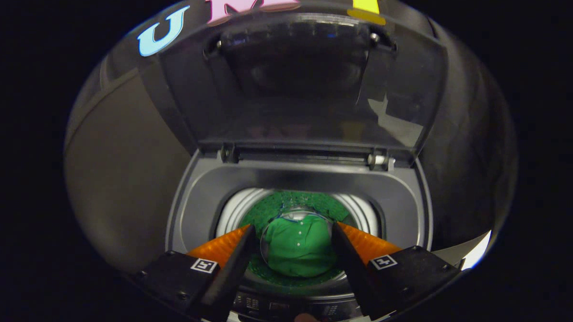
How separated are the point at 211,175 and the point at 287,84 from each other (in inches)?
7.76

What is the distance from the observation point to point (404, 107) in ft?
0.46

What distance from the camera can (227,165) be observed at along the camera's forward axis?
9.40 inches

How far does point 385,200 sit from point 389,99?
0.18 meters

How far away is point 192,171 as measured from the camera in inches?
9.77

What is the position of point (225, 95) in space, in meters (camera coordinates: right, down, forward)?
(-0.079, -0.097, 0.175)

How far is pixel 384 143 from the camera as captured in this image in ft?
0.62

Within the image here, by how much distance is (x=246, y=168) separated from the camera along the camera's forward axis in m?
0.24

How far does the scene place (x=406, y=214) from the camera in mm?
166

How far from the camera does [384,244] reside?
0.09 m

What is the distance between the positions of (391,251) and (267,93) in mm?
212

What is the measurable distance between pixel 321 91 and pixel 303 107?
0.103ft

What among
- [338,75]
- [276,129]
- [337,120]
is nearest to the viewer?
[338,75]

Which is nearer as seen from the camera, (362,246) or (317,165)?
(362,246)

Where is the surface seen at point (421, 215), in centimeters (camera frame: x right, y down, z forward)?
(18.5, 8.5, 14.2)

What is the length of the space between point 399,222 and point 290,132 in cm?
22.6

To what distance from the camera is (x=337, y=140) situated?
0.20 m

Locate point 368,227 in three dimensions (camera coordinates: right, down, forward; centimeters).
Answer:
(13.9, 13.1, 22.0)

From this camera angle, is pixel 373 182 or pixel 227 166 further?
pixel 227 166

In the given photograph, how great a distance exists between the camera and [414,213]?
15.2 cm

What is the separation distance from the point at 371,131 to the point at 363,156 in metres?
0.05

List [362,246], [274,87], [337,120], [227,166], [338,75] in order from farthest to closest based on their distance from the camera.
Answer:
[227,166] → [337,120] → [274,87] → [338,75] → [362,246]
